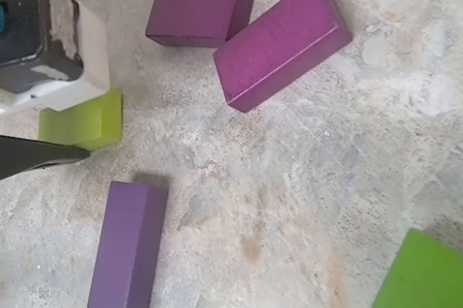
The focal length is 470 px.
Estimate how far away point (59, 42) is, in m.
0.160
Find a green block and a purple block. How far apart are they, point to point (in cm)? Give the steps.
Green block: at (435, 302), depth ≈ 14.6 cm
Purple block: at (296, 34), depth ≈ 20.1 cm
Difference in the image plane ≈ 9.5 cm
Depth difference = 20.1 - 14.6 = 5.5 cm
Total distance = sqrt(difference in the image plane^2 + depth difference^2) = sqrt(9.5^2 + 5.5^2) = 11.0 cm
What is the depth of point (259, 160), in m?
0.214
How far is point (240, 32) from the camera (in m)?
0.219
